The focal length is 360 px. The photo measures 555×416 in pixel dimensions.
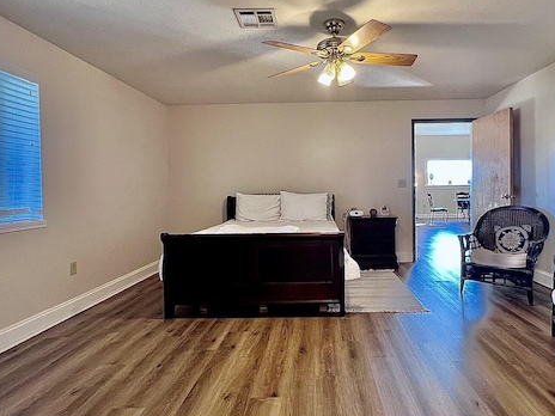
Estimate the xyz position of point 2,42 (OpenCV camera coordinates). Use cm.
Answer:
(-198, -122, 281)

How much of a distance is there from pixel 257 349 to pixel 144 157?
3.24 m

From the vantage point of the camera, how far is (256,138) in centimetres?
540

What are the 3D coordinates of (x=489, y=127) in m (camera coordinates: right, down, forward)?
(2.67, -1.01, 4.19)

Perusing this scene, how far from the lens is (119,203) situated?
4332 mm

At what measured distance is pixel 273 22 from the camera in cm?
265

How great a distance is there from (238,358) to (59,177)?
2.30 metres

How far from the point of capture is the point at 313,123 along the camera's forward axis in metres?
5.29

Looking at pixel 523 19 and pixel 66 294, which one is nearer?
pixel 523 19

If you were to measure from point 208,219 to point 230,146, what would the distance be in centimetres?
115

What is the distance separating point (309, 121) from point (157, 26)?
2.84m

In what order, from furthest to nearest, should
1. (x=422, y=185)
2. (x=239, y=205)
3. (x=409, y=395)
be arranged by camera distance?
(x=422, y=185)
(x=239, y=205)
(x=409, y=395)

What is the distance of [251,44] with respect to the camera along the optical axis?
311 centimetres

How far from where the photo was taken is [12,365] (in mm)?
2591

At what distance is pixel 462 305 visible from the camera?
327 centimetres

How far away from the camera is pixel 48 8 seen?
2616 mm

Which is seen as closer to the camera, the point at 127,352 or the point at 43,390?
the point at 43,390

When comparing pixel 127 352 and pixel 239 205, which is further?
pixel 239 205

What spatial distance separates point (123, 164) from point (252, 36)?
92.4 inches

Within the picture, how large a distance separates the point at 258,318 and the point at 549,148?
136 inches

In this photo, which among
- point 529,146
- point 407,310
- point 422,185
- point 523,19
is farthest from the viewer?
point 422,185

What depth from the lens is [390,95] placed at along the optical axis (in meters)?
4.76

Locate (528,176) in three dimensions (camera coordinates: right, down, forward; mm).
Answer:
(2959, -374, 3911)
